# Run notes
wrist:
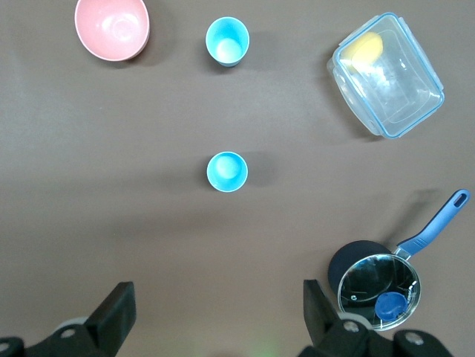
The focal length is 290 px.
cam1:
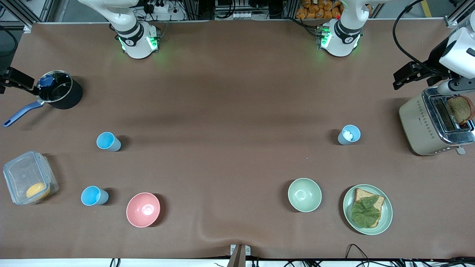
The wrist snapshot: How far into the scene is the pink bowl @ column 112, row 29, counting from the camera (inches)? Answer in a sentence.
The camera is separated from the pink bowl @ column 112, row 29 by 21.8 inches.
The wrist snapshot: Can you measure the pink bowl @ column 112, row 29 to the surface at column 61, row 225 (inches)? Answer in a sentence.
Going straight from the pink bowl @ column 112, row 29 to the surface at column 61, row 225 covers 17.0 inches.
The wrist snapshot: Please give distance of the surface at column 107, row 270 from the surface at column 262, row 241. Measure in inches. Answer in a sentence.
A straight line from the surface at column 107, row 270 to the surface at column 262, row 241 would be 14.4 inches long.
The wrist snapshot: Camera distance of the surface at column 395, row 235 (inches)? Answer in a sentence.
From the lens, the surface at column 395, row 235 is about 25.7 inches away.
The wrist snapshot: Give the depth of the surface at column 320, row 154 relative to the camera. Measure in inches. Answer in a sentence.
In camera coordinates, the surface at column 320, row 154 has a depth of 24.6 inches.
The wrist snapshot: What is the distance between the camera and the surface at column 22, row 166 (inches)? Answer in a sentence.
The camera is separated from the surface at column 22, row 166 by 24.2 inches.
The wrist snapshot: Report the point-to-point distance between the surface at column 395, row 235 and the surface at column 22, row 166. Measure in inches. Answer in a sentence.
The actual distance between the surface at column 395, row 235 and the surface at column 22, row 166 is close to 33.2 inches.
